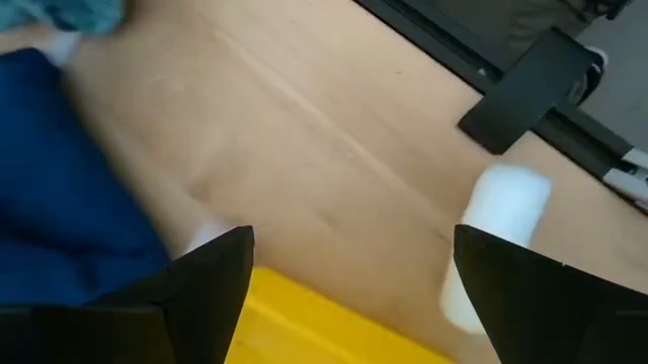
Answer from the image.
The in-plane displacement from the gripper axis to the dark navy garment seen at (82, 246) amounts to 15.0 cm left and 4.1 cm down.
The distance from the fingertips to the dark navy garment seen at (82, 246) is 16.9 cm.
